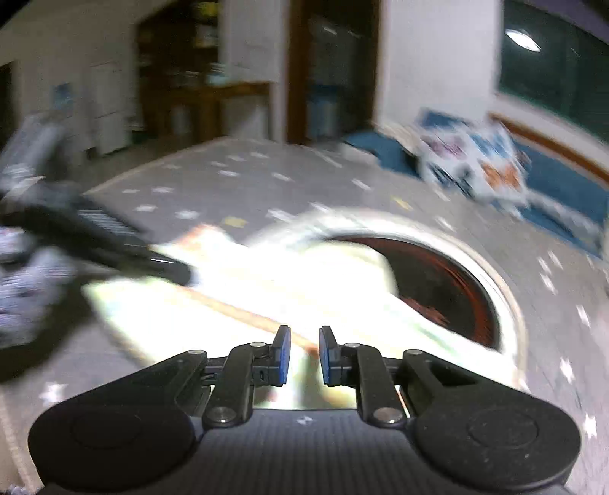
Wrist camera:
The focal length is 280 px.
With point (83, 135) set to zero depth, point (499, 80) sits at -4.3 ft.
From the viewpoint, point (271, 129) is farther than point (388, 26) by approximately 3.5 ft.
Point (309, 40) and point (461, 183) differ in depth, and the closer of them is point (461, 183).
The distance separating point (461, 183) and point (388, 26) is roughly 4.1 ft.
